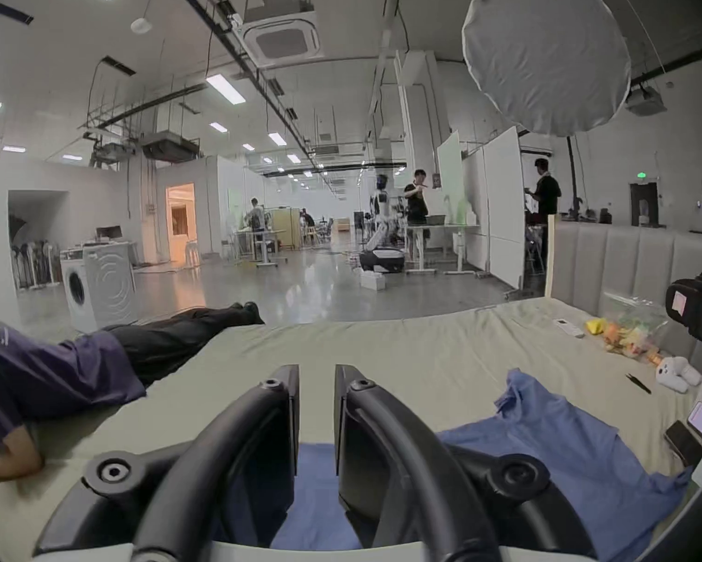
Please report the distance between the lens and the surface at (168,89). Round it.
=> ~158 inches
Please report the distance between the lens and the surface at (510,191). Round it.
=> ~100 inches
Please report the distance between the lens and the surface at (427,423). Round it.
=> ~19 inches
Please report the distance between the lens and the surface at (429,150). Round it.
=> ~213 inches
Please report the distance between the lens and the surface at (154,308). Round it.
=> ~108 inches
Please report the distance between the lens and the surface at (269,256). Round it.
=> ~246 inches
